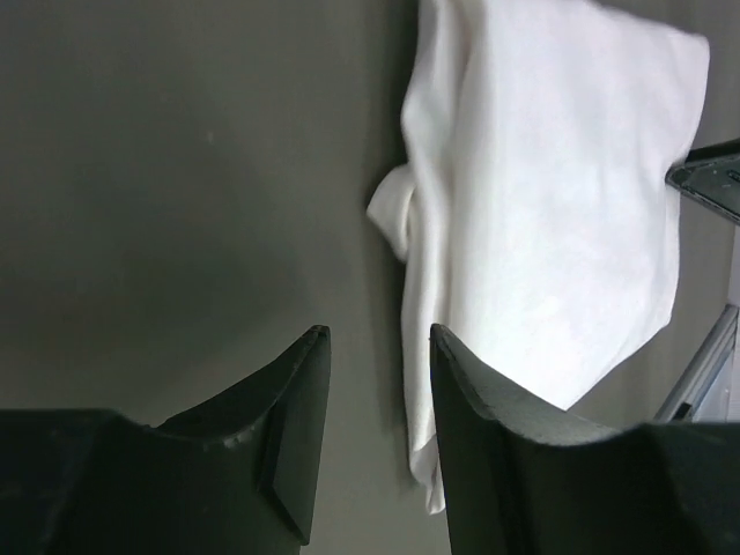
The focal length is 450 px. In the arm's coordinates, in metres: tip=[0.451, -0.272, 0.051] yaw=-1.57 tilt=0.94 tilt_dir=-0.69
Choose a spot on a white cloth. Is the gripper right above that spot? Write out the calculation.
White cloth: at (527, 214)
Where the gripper would land: (323, 315)
Offset right in the image ≈ 0.078 m
Offset up in the image ≈ 0.036 m
Image right, in the arm's axes = (cos(yaw), sin(yaw)) = (cos(-1.57), sin(-1.57)) = (0.001, -1.000)
Image up, in the arm's axes = (-sin(yaw), cos(yaw)) = (1.000, 0.001)
Move = offset right · image right + offset up · image up = 0.078 · (0.001, -1.000) + 0.036 · (1.000, 0.001) = (0.036, -0.078) m
New position = tip + move = (0.451, -0.272) + (0.036, -0.078) = (0.487, -0.350) m
Distance to move = √(0.036² + (-0.078)²) = 0.086 m
Lined up (within 0.02 m)? 0.086 ≥ 0.02, so no
